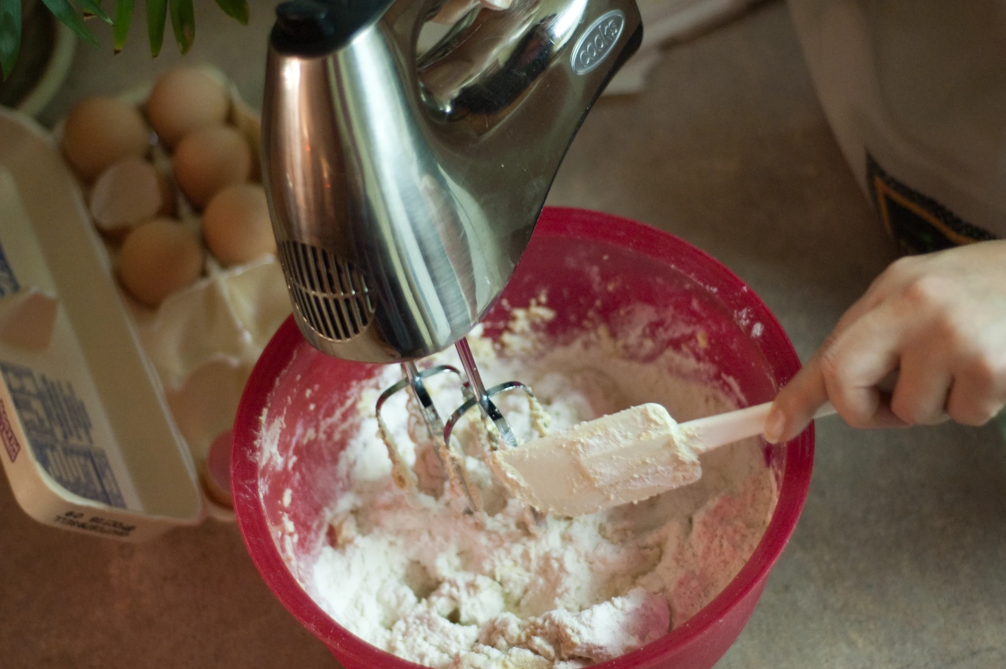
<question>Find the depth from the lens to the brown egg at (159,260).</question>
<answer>636 millimetres</answer>
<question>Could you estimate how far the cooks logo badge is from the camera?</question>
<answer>457 millimetres</answer>
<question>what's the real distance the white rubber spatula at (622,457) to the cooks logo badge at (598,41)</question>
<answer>161 millimetres</answer>
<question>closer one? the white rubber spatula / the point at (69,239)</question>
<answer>the white rubber spatula</answer>
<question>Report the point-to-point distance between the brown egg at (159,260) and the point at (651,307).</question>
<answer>267 millimetres</answer>
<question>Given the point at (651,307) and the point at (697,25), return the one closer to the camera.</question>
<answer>the point at (651,307)</answer>
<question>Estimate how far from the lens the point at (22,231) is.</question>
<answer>668 millimetres</answer>
